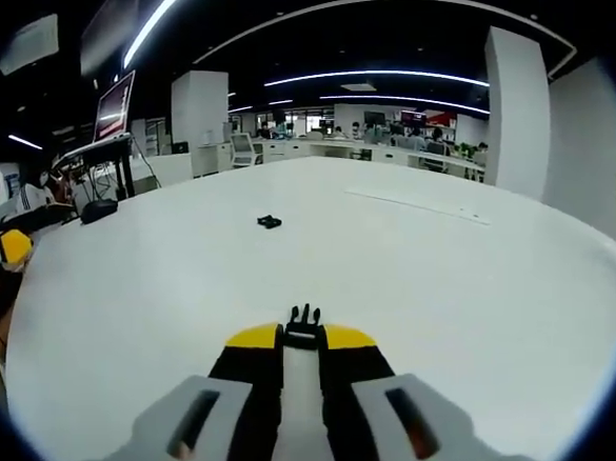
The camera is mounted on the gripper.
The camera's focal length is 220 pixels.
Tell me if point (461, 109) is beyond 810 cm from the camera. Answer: no
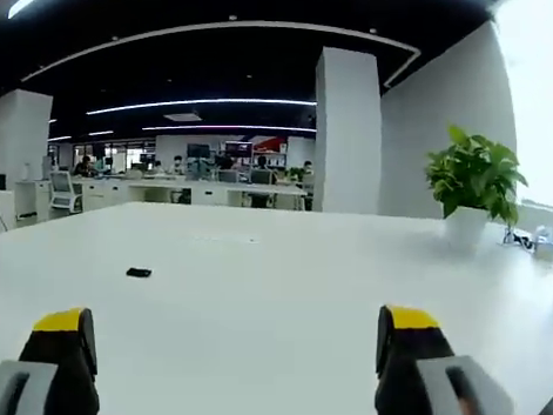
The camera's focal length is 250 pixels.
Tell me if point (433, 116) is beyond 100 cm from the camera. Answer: yes
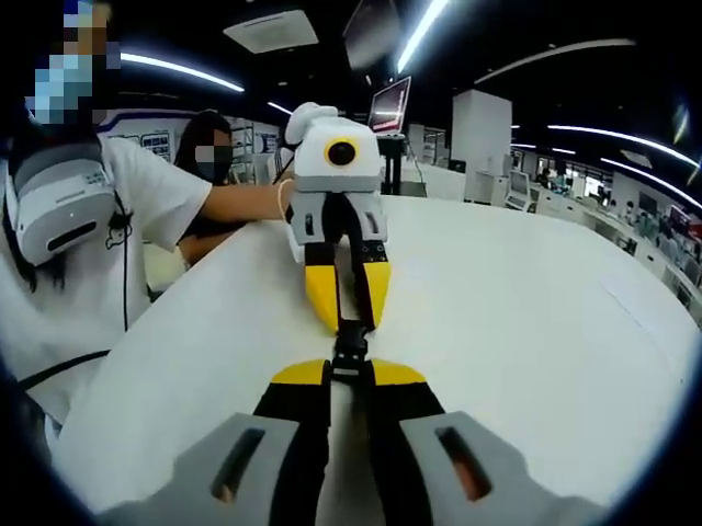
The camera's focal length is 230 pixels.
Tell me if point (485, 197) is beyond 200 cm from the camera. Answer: yes
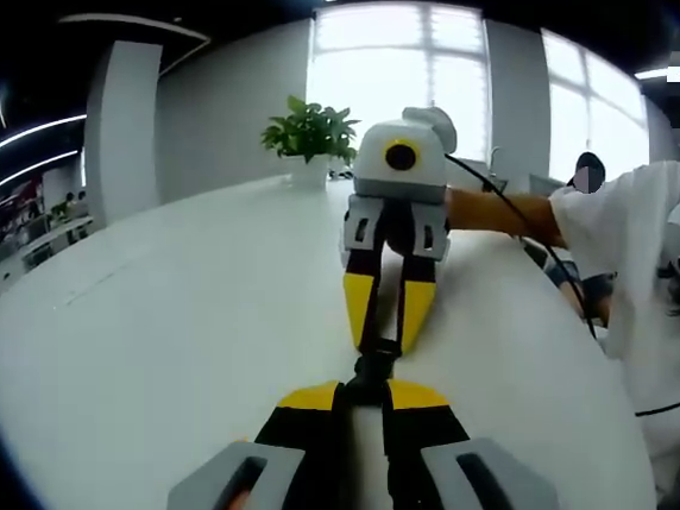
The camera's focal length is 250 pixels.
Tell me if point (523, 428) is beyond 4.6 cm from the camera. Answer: yes
